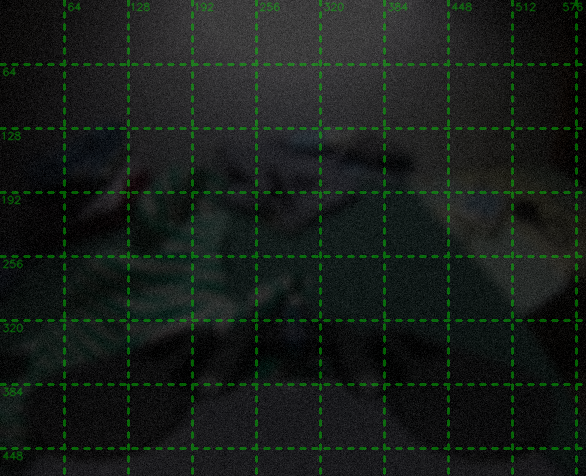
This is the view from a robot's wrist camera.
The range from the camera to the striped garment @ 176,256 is 0.22 m.
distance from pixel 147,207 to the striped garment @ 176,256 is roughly 0.07 m
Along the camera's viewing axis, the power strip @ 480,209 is 0.47 m out.
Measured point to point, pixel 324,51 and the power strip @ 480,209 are 0.47 m apart.
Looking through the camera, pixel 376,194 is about 0.38 m away.
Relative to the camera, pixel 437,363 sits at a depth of 0.06 m.
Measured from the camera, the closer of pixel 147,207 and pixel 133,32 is pixel 147,207.
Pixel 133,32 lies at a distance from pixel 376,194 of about 0.61 m.
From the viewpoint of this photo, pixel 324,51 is 0.49 m away.
